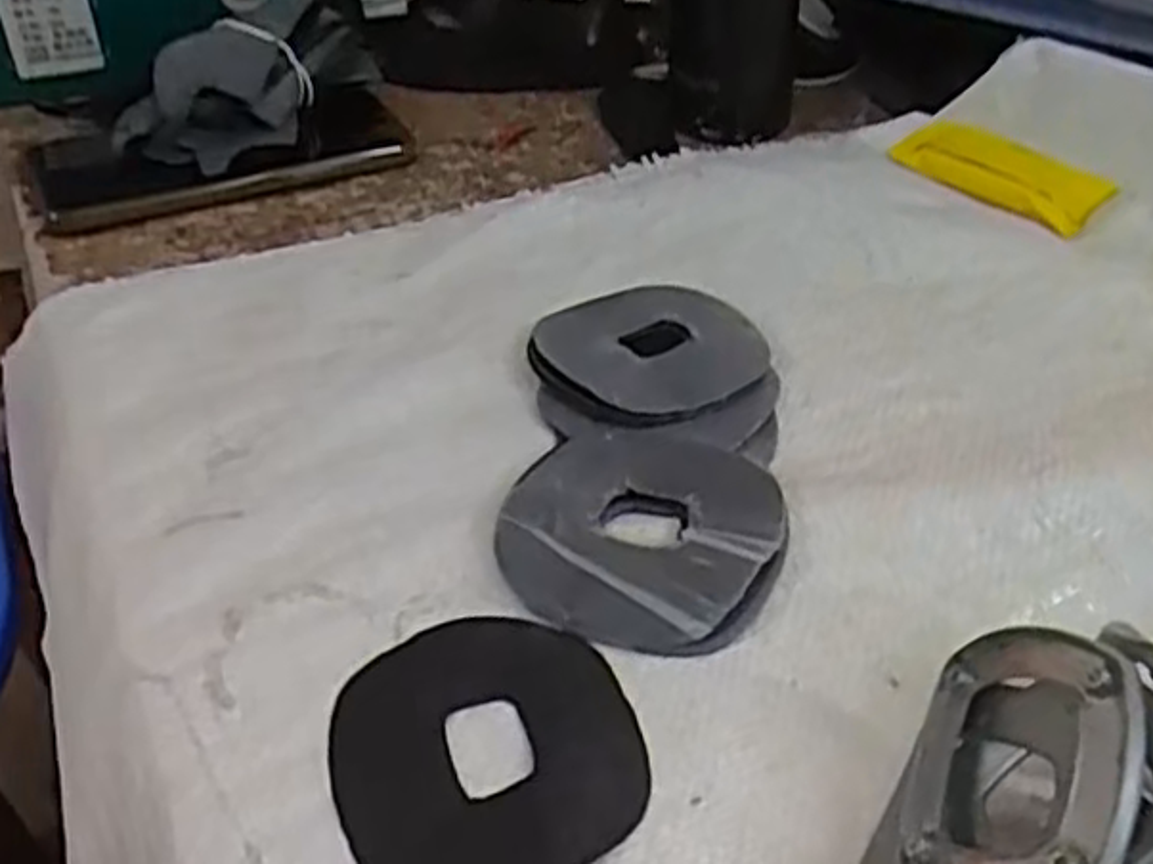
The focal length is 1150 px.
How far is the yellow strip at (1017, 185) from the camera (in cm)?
55.4
